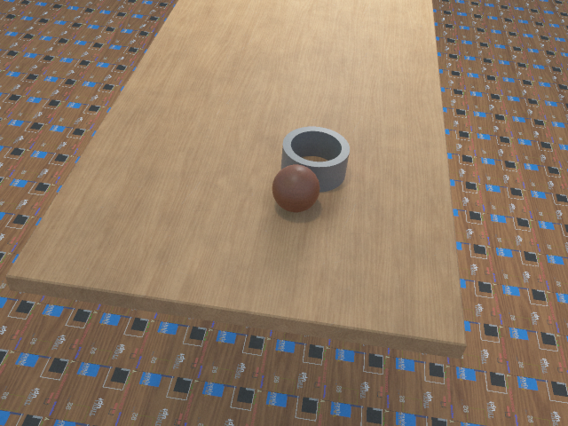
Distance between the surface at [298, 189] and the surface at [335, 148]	14 cm
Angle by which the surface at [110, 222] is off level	0 degrees
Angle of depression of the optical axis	43 degrees
